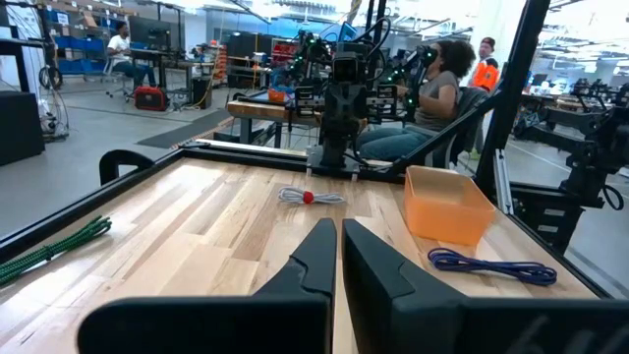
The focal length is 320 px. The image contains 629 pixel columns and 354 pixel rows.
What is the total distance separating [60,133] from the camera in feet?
11.315

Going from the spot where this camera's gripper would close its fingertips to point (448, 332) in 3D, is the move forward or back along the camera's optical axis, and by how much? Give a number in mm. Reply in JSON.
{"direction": "back", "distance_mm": 71}

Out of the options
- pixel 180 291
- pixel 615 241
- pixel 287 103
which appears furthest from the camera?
pixel 615 241

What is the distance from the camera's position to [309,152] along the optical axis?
0.873 metres

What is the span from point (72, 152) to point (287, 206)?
3.359 meters

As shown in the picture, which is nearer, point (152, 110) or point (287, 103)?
point (287, 103)

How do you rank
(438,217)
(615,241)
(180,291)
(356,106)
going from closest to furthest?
1. (180,291)
2. (438,217)
3. (356,106)
4. (615,241)

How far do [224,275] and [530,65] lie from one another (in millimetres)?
712

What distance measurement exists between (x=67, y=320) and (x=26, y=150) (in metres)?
3.391

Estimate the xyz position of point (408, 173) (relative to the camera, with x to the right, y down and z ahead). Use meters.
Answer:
(0.182, -0.012, 0.633)

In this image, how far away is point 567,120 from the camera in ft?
2.583

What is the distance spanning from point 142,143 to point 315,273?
12.907 ft

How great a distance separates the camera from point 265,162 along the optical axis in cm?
77.2

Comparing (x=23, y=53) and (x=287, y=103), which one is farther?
(x=23, y=53)

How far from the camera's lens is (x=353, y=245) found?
84 mm

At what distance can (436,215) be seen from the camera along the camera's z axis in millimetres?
497

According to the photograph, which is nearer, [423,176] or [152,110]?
[423,176]

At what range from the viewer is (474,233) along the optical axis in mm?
499

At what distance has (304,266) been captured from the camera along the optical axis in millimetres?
71

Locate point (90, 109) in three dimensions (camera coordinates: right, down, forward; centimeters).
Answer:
(-331.0, -102.3, 461.8)

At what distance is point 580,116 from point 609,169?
0.450 ft

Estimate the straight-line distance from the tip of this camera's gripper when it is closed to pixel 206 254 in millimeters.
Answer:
351

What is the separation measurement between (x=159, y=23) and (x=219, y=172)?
5.206 metres

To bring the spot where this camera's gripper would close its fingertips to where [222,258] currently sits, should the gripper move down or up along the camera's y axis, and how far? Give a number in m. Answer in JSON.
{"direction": "down", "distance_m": 0.083}

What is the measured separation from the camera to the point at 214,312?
3.6 centimetres

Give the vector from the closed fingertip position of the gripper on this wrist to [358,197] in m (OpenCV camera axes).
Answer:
(0.075, 0.017, 0.547)

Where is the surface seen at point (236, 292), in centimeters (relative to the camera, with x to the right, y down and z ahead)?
(-8.9, 12.6, 35.3)
